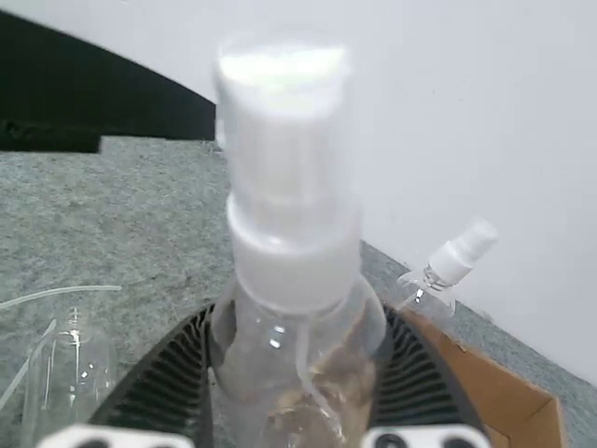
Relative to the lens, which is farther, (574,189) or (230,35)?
(230,35)

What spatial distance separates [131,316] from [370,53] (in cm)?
33.5

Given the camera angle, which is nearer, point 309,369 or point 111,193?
point 309,369

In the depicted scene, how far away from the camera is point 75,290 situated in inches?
11.21

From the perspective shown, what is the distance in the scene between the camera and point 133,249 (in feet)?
1.106

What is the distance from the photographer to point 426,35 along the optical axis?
40.0 centimetres

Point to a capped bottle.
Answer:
[290,280]

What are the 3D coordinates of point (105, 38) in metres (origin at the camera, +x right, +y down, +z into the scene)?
(-0.291, -0.269, 0.610)

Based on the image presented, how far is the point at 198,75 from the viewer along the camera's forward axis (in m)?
0.543

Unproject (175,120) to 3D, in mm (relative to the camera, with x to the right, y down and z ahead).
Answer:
(-31, -24, 98)

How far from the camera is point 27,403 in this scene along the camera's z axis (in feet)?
0.714

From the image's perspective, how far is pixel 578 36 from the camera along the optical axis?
340 millimetres

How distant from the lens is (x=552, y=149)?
1.227 feet

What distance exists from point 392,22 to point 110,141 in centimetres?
32.1

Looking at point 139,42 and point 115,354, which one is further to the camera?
point 139,42

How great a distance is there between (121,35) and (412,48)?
414 mm

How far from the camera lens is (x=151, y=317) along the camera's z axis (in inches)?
11.42

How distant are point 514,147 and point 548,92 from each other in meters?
0.052
